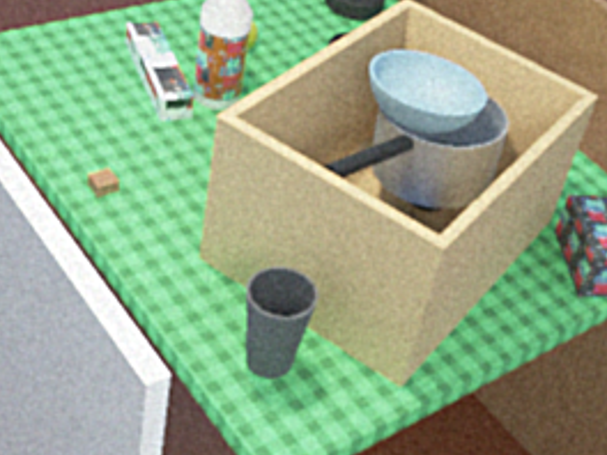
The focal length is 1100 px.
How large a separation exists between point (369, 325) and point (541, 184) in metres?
0.300

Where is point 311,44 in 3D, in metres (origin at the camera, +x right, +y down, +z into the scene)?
(0.012, -0.295, 1.772)

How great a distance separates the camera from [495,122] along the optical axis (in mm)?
1442

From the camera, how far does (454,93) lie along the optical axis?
143.4 cm

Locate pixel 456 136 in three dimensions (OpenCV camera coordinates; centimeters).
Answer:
(21.1, -12.5, 150.8)

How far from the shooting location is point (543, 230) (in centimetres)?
151.1

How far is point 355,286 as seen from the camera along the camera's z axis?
123.0 centimetres

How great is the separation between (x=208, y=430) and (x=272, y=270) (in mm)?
1008

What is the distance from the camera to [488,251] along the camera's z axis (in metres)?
1.300

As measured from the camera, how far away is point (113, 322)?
929mm

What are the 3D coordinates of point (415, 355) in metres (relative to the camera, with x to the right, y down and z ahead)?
(0.126, 0.144, 1.249)

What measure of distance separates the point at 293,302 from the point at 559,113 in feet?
1.479

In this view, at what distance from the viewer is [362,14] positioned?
1836 millimetres

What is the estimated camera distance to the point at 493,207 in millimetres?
1211

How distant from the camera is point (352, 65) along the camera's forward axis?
1425mm
